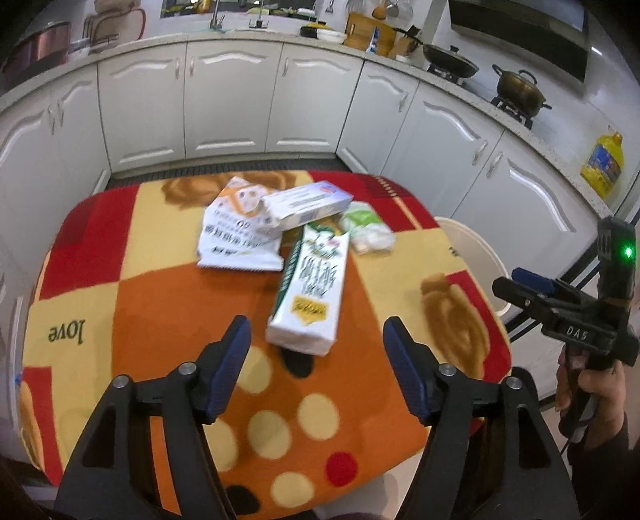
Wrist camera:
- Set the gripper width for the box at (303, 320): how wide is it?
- Approximately 4.9 centimetres.
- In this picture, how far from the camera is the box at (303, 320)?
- Approximately 17.1 centimetres.
